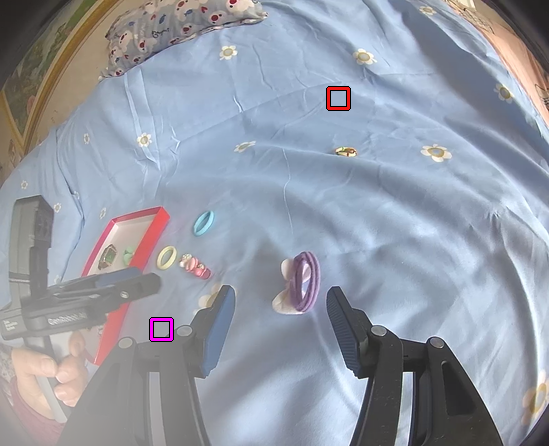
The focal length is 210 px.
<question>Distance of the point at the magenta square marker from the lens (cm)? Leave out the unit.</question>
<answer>19.0</answer>
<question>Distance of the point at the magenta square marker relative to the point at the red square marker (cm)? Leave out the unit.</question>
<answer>46.9</answer>
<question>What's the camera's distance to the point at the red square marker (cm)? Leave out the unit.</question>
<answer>34.0</answer>
